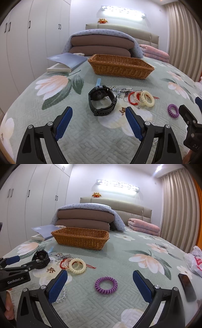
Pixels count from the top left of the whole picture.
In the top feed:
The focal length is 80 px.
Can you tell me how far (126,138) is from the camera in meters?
0.115

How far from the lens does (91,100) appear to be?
0.648 feet

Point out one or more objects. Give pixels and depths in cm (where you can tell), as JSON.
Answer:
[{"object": "cream coil band", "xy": [152, 102]}, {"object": "red coil band", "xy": [129, 101]}, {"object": "open book", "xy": [65, 63], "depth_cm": 36.5}, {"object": "basket", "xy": [120, 67], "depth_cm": 28.2}, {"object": "black watch", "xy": [98, 95], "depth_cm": 18.8}]

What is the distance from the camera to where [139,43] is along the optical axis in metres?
1.468

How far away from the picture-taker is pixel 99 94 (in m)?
0.187

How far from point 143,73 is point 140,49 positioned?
59.9 centimetres

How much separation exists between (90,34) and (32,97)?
27.16 inches

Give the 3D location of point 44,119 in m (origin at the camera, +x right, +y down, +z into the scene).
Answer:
(-0.126, 0.076, 0.133)

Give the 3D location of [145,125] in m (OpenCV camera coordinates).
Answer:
(0.048, 0.041, 0.064)

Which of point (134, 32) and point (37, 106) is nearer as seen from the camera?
point (37, 106)

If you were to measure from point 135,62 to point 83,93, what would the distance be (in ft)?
1.204

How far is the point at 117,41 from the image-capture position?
0.642 m

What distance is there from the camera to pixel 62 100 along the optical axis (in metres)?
0.193

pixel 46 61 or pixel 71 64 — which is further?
pixel 46 61

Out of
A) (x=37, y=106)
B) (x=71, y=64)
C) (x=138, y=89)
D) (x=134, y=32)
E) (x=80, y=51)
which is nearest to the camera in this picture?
(x=37, y=106)

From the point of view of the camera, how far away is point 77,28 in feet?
5.104

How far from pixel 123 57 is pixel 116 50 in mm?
310

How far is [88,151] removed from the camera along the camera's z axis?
0.093 metres
